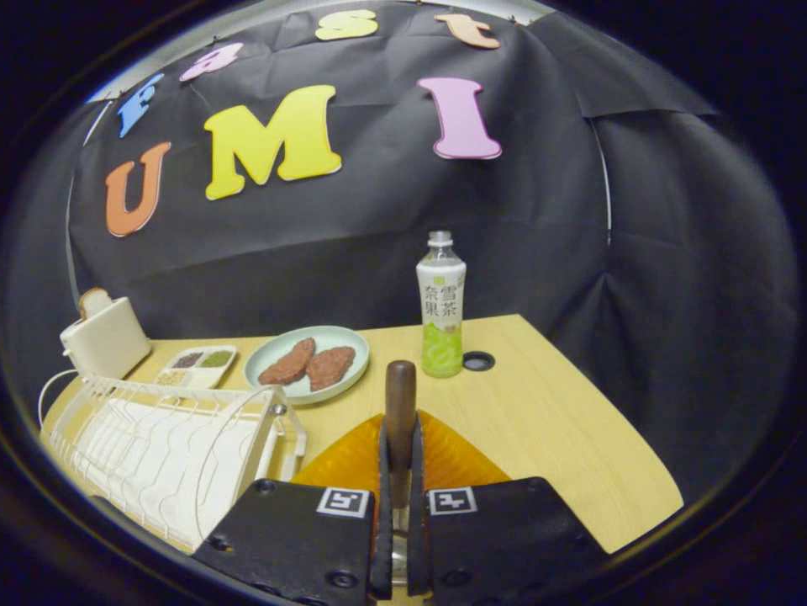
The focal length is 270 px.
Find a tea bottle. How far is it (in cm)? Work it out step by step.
Position in the image: (441, 307)
Opposite edges: (421, 304), (462, 304)
Span in pixels = 462 − 421 = 41 px
Physical span ≈ 4.8 cm
Distance = focal length × physical span ÷ span in pixels = 270 × 4.8 ÷ 41 = 31.6 cm
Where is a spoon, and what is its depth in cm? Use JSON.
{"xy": [400, 401], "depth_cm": 11.9}
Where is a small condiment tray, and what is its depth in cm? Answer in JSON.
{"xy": [196, 367], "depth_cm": 38.6}
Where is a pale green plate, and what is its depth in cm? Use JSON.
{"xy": [276, 352], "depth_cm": 43.6}
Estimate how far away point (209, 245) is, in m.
0.519
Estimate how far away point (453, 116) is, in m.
0.446
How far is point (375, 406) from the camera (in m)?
0.315
